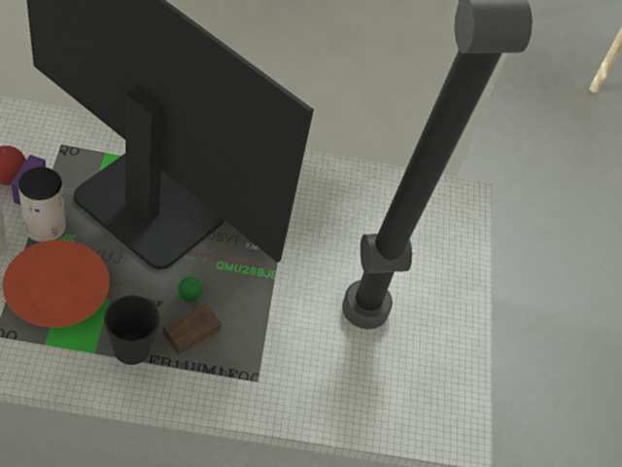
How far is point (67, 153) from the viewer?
1770 millimetres

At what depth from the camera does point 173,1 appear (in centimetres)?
196.1

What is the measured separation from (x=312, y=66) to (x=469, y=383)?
2.520ft

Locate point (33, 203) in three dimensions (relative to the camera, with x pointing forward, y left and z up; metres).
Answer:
(1.568, 0.428, 0.046)

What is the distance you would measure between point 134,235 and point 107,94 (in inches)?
9.41

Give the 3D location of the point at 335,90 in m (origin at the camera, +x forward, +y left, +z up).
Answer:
(2.109, -0.051, 0.295)

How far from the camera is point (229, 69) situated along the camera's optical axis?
1331 millimetres

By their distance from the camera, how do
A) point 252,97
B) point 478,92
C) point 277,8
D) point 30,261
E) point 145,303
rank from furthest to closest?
point 277,8 → point 30,261 → point 145,303 → point 252,97 → point 478,92

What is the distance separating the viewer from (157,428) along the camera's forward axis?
228.7 centimetres

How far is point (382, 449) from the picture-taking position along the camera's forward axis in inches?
60.30

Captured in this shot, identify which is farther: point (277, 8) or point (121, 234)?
point (277, 8)

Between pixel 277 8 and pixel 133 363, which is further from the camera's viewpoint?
pixel 277 8

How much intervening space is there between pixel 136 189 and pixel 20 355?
32.1cm

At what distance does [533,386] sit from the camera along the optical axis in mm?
2492

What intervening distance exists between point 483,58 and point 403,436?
26.22 inches

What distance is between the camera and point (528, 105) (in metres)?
3.058

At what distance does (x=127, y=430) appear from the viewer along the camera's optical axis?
7.461 ft
